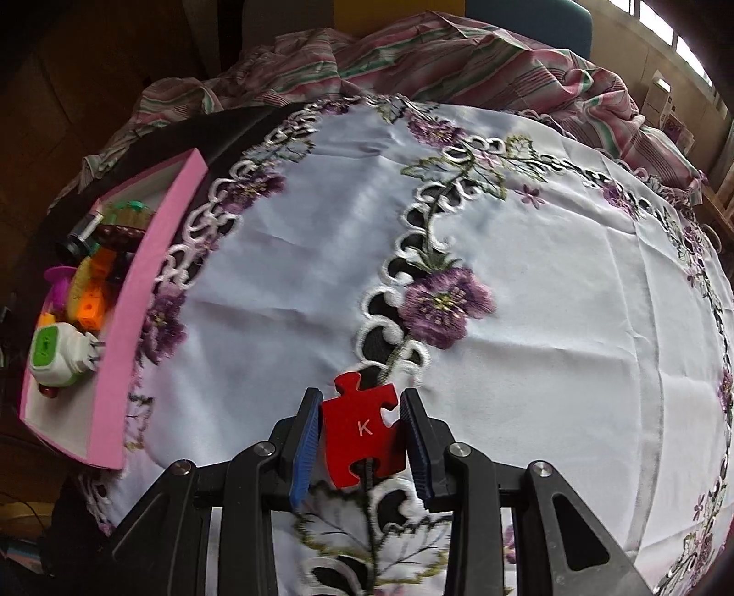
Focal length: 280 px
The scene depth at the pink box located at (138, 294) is 15.7 cm.
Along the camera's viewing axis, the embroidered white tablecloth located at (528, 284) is 16.5 cm out.
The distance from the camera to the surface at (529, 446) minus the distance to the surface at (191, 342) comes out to -3.5 cm.
